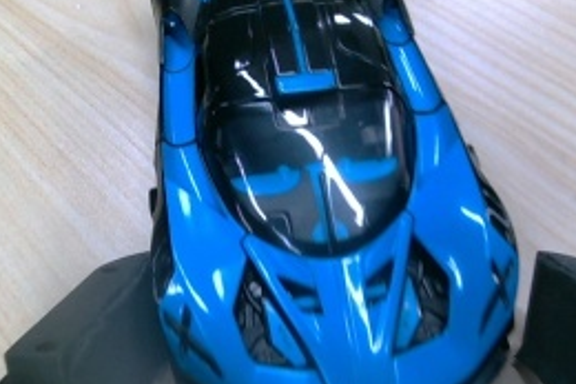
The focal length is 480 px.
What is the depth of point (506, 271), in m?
0.08
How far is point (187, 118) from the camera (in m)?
0.09
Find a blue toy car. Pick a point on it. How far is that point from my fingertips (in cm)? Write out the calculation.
Where the fingertips would meet: at (338, 278), depth ≈ 11.2 cm
Blue toy car: at (335, 247), depth ≈ 7.8 cm
Ahead = object depth - fingertip depth = 7.8 - 11.2 = -3.4 cm
Right of the fingertips ≈ -0.3 cm
Down from the fingertips ≈ -0.7 cm
Straight-line distance = √(ahead² + right² + down²) = √((-3.4)² + (-0.3)² + (-0.7)²) = 3.5 cm
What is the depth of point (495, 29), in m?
0.15
